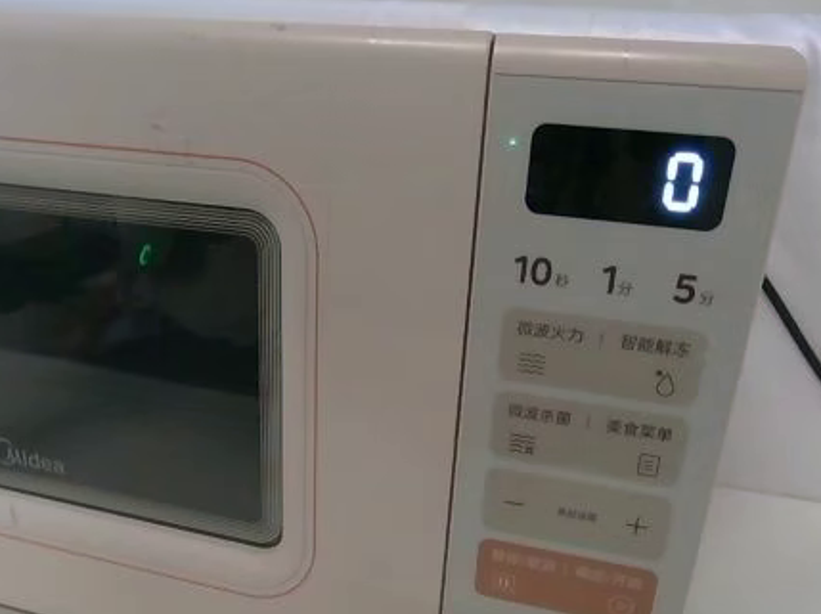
the display at x=590, y=173 width estimate:
0.9 inches
the display at x=590, y=173 length:
2.1 inches
depth at the display at x=590, y=173:
8.0 inches
